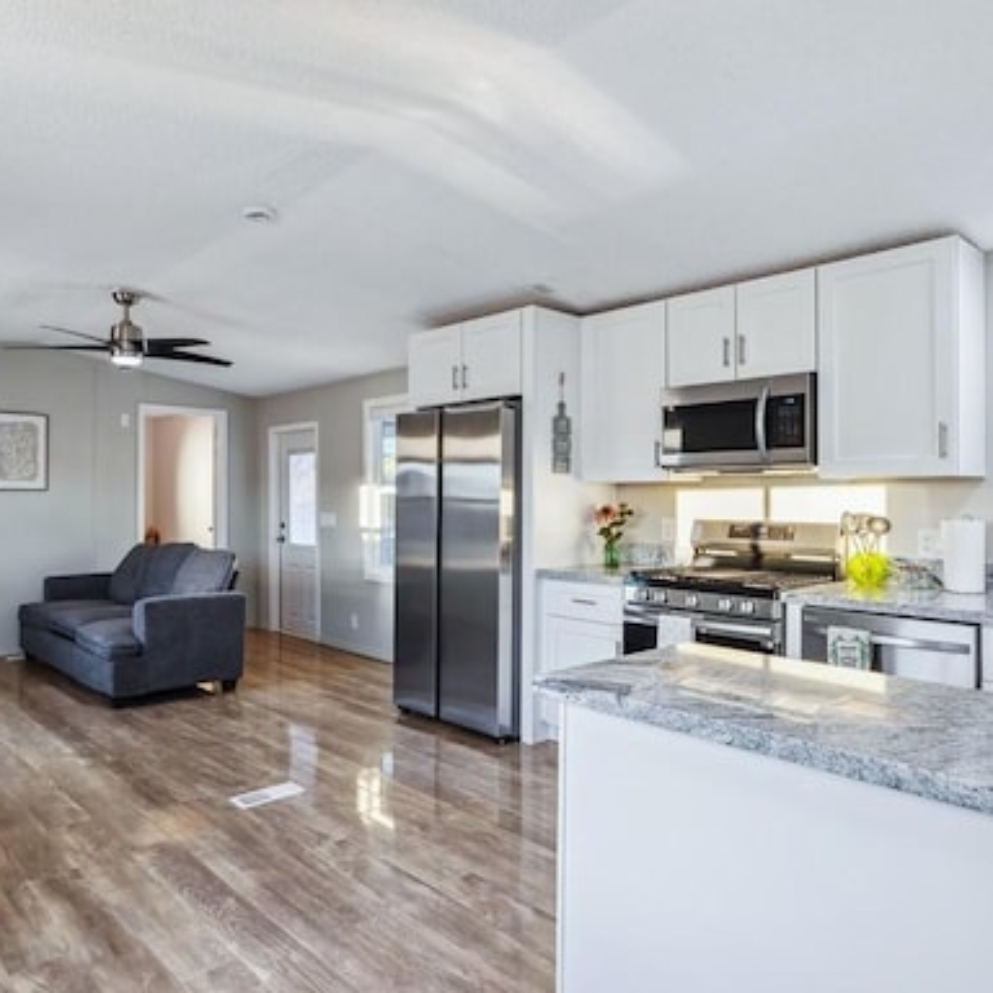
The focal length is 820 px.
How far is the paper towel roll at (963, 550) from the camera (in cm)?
325.0
